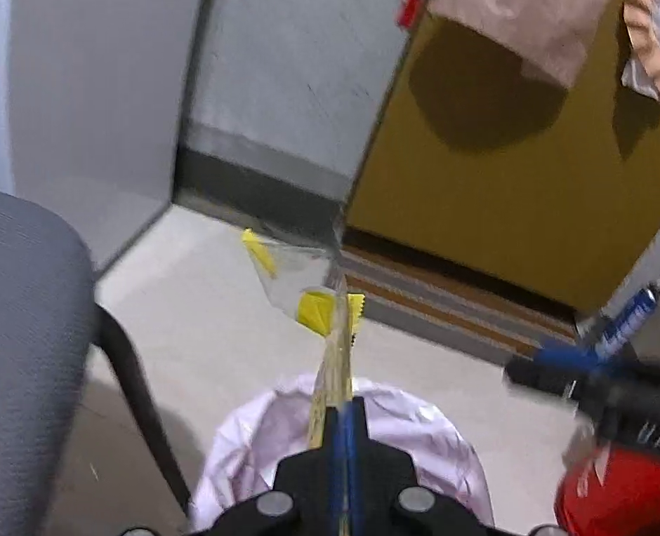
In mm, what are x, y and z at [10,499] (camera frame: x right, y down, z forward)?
(-115, 78, 105)

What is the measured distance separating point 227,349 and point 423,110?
60.5 centimetres

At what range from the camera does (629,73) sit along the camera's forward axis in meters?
0.651

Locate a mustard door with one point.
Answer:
(519, 177)

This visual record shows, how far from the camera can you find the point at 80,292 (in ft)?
0.600

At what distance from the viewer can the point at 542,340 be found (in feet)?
3.428

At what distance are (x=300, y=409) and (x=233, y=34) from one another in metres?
0.835

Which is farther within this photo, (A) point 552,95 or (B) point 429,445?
(A) point 552,95

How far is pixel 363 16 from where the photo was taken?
80.4cm

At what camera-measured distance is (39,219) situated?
0.671ft

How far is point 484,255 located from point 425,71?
46.4cm

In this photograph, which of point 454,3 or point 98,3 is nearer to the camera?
point 98,3

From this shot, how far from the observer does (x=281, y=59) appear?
2.910 ft

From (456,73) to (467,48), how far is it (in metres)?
0.058

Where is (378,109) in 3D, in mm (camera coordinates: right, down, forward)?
(105, -353, 913)

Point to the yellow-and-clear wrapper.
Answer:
[333, 346]

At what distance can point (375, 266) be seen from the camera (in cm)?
106.8

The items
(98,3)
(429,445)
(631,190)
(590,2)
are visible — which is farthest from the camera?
(631,190)

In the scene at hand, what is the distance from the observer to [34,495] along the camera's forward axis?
0.377 feet
